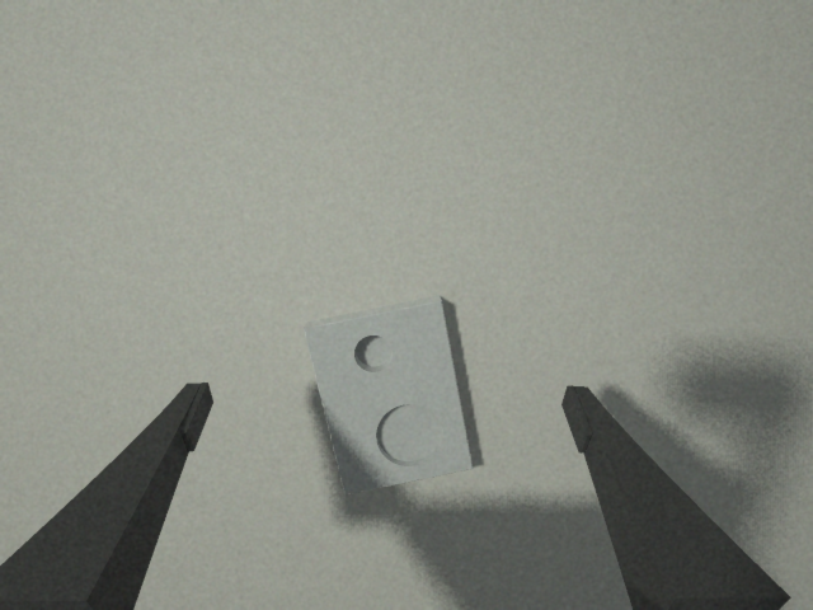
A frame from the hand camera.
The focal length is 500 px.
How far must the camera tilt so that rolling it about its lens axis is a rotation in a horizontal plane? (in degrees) 12 degrees.
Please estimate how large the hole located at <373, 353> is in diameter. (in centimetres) 1.5 centimeters.
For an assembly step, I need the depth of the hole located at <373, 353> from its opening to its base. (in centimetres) 0.7 centimeters.
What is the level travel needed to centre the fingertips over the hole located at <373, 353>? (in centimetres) 0.6 centimeters.
